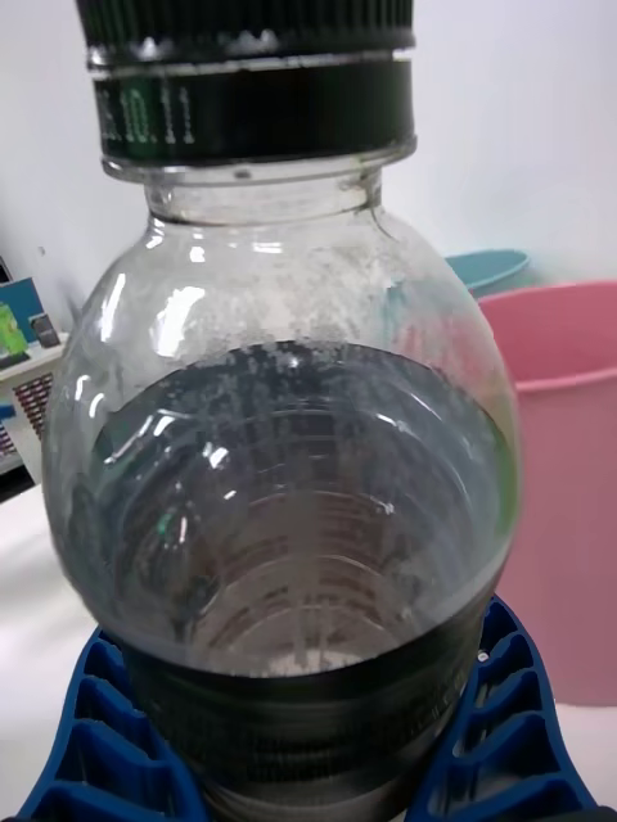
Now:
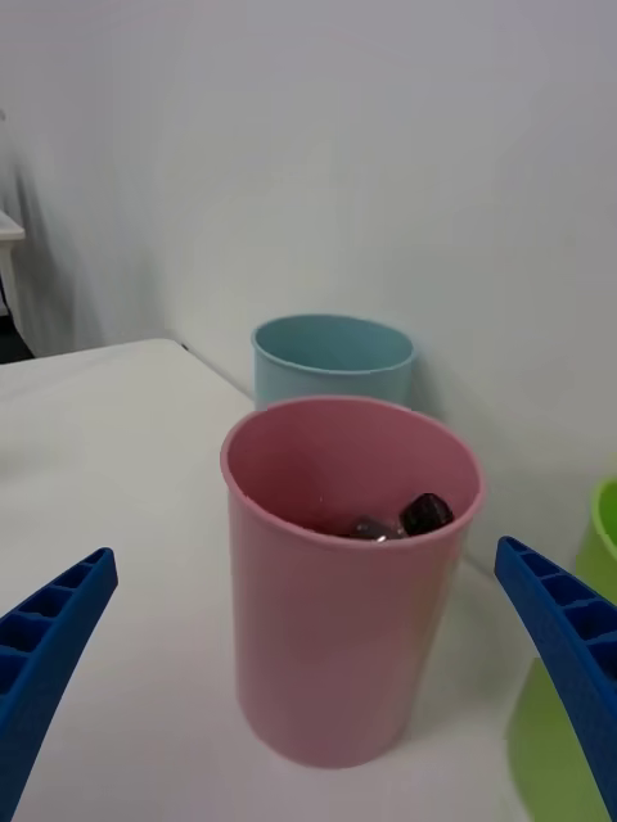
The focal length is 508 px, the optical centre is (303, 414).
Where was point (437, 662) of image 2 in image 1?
out of view
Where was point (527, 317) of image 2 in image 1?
out of view
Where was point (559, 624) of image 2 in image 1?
on the gripper
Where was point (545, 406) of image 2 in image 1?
out of view
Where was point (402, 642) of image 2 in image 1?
out of view
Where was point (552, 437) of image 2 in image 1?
out of view
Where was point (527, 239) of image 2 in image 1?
out of view
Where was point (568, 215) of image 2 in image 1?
out of view
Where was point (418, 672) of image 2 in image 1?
out of view
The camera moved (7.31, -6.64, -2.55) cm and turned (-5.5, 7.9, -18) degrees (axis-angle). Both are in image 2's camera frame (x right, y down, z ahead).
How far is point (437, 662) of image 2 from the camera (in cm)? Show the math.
In image 1: out of view, so can't triangulate
Depth by eye ≈ 44.0 cm
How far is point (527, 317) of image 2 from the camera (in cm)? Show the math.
In image 1: out of view, so can't triangulate
Depth by eye ≈ 43.6 cm
